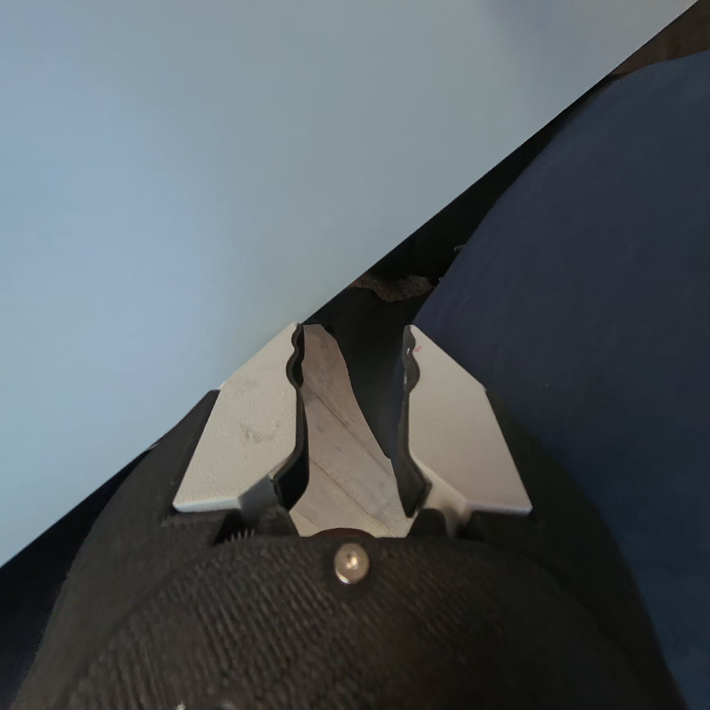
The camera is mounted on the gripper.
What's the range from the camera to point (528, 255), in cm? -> 14.4 centimeters
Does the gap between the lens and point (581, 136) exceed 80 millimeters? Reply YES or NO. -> YES
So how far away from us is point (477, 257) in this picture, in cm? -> 16.6 centimeters
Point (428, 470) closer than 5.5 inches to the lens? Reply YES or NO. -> YES
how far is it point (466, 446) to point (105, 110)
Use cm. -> 18.0 centimeters
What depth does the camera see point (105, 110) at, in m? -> 0.119 meters
